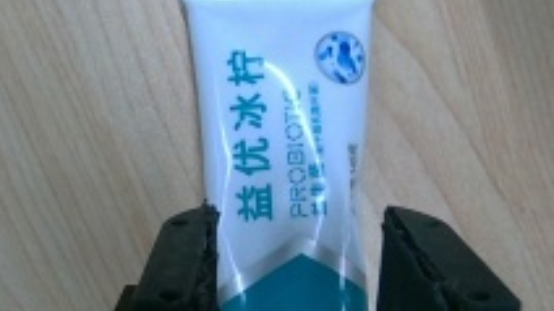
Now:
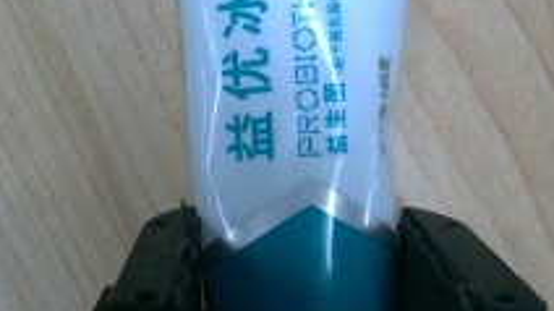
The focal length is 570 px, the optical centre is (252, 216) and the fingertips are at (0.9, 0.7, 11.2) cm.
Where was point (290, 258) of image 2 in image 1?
[285, 294]
